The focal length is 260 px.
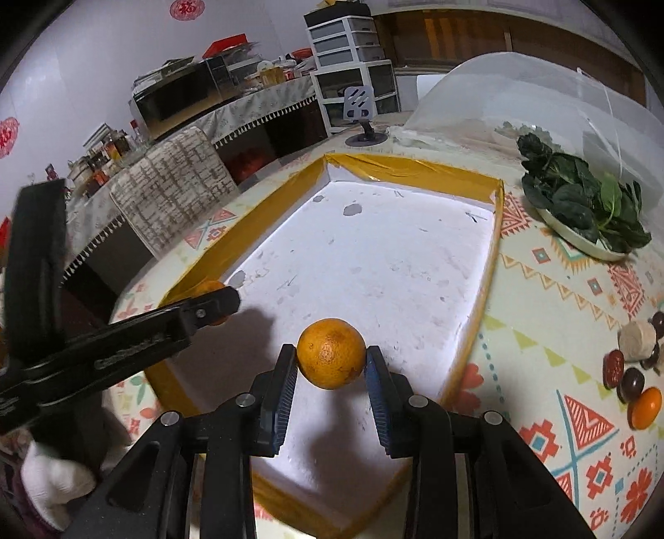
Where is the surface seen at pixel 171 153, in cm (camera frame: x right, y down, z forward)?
(-53.6, -45.6, 66.4)

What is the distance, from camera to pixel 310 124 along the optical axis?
1.371 m

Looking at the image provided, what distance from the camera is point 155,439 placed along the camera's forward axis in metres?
0.054

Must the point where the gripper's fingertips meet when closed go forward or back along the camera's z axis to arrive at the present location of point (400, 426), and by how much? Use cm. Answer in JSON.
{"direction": "back", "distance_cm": 6.0}

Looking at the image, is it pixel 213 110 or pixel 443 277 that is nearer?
pixel 443 277

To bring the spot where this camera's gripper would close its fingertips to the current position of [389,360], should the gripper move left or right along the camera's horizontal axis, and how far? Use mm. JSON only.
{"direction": "right", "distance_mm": 40}

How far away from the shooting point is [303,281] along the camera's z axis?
0.224m

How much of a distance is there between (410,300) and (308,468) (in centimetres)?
13.8

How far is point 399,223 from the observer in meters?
0.245

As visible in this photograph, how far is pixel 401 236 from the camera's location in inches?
9.15

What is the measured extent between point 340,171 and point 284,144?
161.4 centimetres

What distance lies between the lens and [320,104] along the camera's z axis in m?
1.264

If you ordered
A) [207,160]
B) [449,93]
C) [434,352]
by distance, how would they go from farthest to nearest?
1. [207,160]
2. [449,93]
3. [434,352]

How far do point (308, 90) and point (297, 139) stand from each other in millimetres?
387

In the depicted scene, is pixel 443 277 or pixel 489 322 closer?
pixel 489 322

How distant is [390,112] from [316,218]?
1.328m

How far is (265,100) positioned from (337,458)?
1.460 m

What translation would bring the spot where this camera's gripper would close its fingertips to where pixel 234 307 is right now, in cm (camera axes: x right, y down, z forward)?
(-6.4, -2.3, 3.3)

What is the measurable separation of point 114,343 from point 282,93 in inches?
59.10

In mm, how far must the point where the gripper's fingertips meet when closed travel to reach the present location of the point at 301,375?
50

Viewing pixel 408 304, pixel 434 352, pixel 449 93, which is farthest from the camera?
pixel 449 93

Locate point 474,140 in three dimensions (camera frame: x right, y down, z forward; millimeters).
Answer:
(252, -251, 331)

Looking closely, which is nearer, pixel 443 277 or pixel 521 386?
pixel 521 386

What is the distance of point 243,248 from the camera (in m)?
0.260

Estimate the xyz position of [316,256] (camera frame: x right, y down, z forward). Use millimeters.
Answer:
(-11, -28, 241)

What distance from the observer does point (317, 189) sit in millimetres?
319

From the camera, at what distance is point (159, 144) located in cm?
82.2
